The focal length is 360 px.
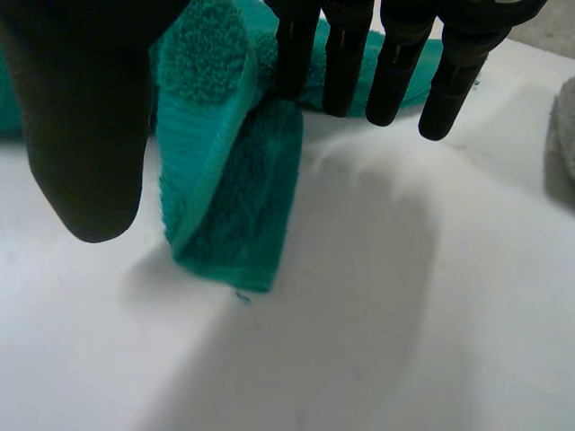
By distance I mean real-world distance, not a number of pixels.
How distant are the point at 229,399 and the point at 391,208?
4.79 inches

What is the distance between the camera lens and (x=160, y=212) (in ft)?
0.53

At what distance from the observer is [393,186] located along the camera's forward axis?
20.2cm

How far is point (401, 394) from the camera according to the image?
12.1 centimetres

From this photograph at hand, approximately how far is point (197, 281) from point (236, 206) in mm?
38

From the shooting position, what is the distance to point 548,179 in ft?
0.77

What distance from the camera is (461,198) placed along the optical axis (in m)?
0.20

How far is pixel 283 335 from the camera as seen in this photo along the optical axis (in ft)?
0.42

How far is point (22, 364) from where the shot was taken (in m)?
0.11

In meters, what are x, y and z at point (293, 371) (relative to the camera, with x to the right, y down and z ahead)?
(0.003, 0.055, 0.121)

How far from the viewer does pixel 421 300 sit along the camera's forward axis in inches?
5.85

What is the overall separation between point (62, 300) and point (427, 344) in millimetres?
136

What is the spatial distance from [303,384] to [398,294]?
5.7 centimetres

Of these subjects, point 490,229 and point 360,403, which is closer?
point 360,403

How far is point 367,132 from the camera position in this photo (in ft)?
0.78

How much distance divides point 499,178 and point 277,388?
0.643ft

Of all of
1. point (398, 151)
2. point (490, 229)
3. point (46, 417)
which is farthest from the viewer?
point (398, 151)

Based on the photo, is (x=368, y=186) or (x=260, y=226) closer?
(x=260, y=226)

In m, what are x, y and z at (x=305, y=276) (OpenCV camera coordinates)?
(0.009, 0.027, 0.148)

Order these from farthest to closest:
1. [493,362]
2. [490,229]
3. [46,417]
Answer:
[490,229]
[493,362]
[46,417]

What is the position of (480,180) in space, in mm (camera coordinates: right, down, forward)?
(123, -20, 220)

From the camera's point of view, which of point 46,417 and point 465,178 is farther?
point 465,178

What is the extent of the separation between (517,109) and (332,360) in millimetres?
301
